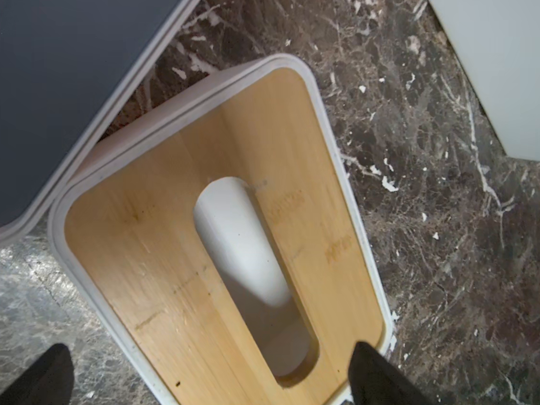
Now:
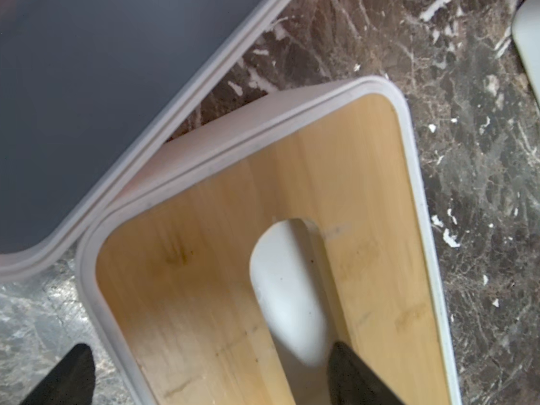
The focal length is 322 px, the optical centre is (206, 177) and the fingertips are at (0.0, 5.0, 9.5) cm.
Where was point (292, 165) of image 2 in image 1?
[218, 134]
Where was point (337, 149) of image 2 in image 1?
[255, 117]
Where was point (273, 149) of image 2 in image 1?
[200, 122]
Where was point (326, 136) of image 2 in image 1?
[245, 107]
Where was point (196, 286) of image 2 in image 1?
[150, 239]
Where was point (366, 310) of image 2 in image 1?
[298, 245]
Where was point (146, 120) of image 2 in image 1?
[95, 108]
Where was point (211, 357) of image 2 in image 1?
[170, 294]
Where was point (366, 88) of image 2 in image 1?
[274, 64]
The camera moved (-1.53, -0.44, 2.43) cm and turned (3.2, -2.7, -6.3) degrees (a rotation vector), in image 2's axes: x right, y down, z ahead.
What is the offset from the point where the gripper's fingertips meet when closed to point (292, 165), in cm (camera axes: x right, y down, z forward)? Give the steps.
Same point in image 1: (218, 134)
Lens distortion: small
With the camera's turn undone = (218, 134) rotated by (-3.2, 2.7, 6.3) degrees = (237, 154)
Shift in x = 237 - 292 = -55 px
Pixels from centre = 237 - 206 = 31 px
Depth = (focal length * move right - pixels from centre * move ahead) / shift = (322 * (-1.53) - 31 * 2.43) / (-55) = (-492.66 - 75.33) / (-55) = -567.99 / (-55) = 10.3 cm
Right of the camera = (x - centre x) * depth / focal length = (292 - 206) * 10.3 / 322 = 2.8 cm
Down from the camera = (y - centre y) * depth / focal length = (165 - 177) * 10.3 / 322 = -0.4 cm
From the fingertips = (right, down, depth) - fingertips = (2.8, -0.4, 10.3) - (0.0, 5.0, 9.5) = (2.8, -5.4, 0.8) cm
Between the fingers? no
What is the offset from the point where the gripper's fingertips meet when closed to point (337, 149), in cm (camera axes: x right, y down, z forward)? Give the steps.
Same point in image 1: (255, 117)
Lens distortion: small
With the camera's turn undone = (255, 117) rotated by (-3.2, 2.7, 6.3) degrees = (275, 142)
Shift in x = 275 - 337 = -62 px
Pixels from centre = 275 - 206 = 69 px
Depth = (focal length * move right - pixels from centre * move ahead) / shift = (322 * (-1.53) - 69 * 2.43) / (-62) = (-492.66 - 167.67) / (-62) = -660.33 / (-62) = 10.7 cm
Right of the camera = (x - centre x) * depth / focal length = (337 - 206) * 10.7 / 322 = 4.4 cm
Down from the camera = (y - centre y) * depth / focal length = (149 - 177) * 10.7 / 322 = -0.9 cm
From the fingertips = (right, down, depth) - fingertips = (4.4, -0.9, 10.7) - (0.0, 5.0, 9.5) = (4.4, -5.9, 1.2) cm
Between the fingers? no
